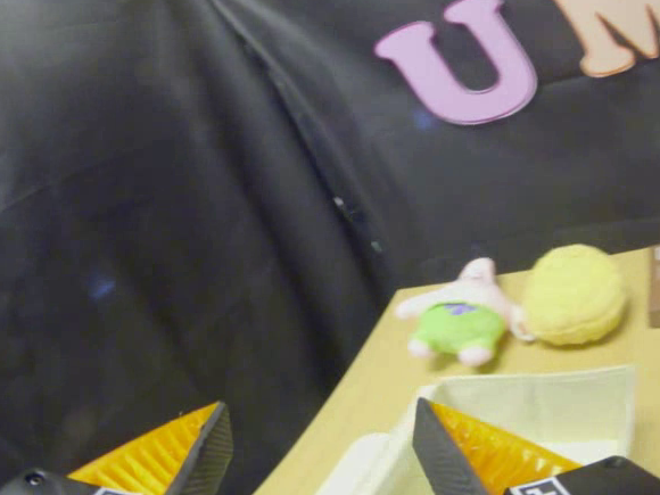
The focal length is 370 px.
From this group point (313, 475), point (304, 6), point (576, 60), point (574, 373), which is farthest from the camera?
point (304, 6)

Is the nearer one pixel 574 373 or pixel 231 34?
pixel 574 373

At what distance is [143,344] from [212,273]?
0.219 m

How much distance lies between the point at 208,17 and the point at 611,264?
1171 millimetres

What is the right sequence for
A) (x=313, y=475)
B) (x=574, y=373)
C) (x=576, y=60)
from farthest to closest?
(x=576, y=60) → (x=313, y=475) → (x=574, y=373)

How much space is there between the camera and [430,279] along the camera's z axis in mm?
1104

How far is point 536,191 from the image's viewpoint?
0.799 m

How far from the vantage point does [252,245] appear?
0.818 m

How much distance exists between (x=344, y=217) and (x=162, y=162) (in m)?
0.550

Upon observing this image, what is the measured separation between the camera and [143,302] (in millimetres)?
594

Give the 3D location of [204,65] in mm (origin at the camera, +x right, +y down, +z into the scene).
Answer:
(-319, -542, 819)

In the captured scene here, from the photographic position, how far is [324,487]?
42.0 centimetres

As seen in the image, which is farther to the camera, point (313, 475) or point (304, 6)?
point (304, 6)

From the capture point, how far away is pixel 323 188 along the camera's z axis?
1.020m

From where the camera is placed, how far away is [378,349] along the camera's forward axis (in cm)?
70.0

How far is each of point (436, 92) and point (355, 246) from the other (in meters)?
0.543

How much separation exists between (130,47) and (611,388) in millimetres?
1051

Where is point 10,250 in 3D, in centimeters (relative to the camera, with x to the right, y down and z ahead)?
(-49.2, -0.2, 42.2)

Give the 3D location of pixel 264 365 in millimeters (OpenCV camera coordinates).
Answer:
(-142, 294, 765)

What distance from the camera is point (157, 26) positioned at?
71.5 cm

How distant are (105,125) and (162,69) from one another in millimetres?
240

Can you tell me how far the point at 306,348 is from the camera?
0.874m

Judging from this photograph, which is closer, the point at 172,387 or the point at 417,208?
the point at 172,387
